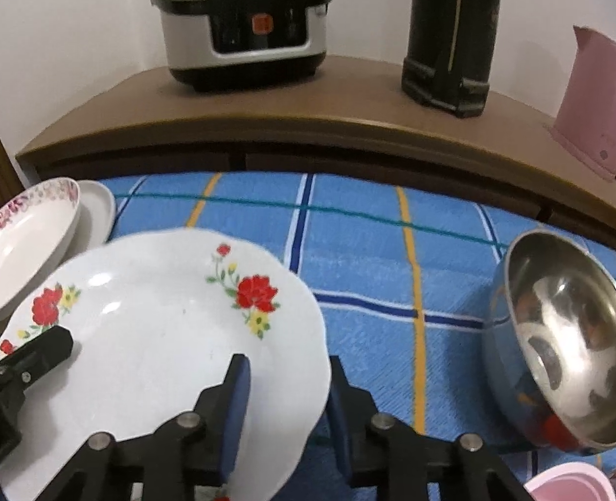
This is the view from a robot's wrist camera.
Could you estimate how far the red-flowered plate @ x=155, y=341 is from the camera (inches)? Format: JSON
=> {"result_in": 5.4}
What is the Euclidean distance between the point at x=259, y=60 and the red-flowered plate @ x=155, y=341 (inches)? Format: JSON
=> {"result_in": 11.5}
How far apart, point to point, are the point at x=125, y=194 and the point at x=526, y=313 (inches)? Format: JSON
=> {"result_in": 13.1}
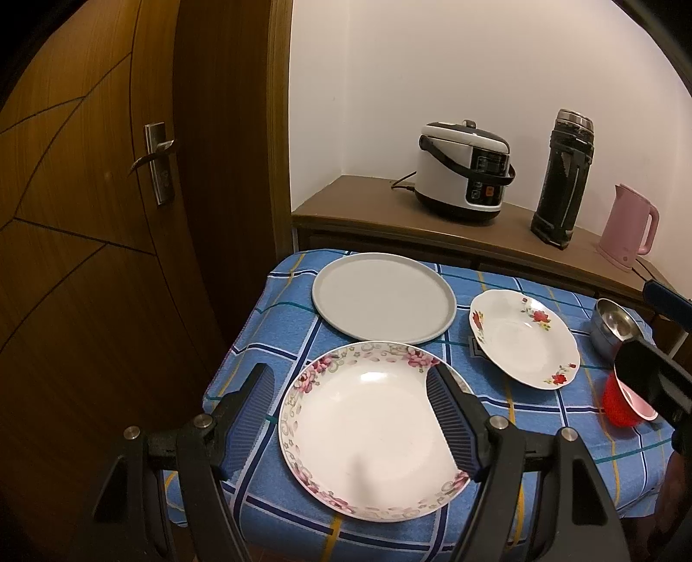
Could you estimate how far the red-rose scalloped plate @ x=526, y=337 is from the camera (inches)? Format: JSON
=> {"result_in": 12.3}
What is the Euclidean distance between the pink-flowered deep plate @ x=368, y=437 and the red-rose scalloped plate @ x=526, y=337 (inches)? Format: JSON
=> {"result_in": 10.3}
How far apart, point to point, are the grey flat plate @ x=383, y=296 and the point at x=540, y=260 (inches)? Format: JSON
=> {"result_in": 13.7}
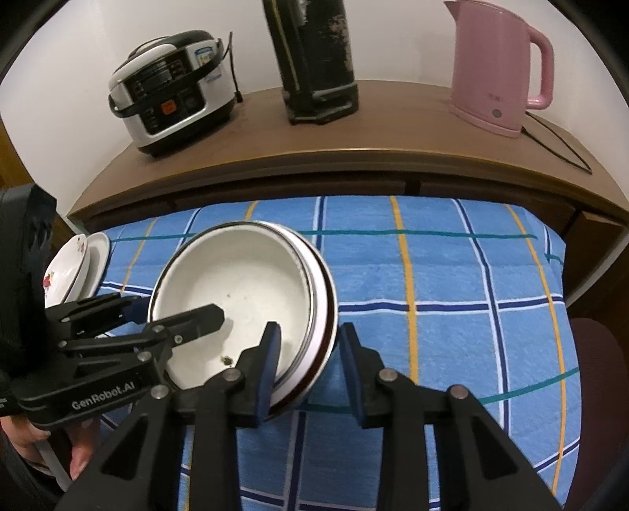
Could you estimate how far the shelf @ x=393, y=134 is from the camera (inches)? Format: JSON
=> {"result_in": 9.8}
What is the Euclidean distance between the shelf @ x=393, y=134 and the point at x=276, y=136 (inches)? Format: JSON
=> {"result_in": 6.0}
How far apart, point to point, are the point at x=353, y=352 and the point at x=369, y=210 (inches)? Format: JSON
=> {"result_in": 7.1}
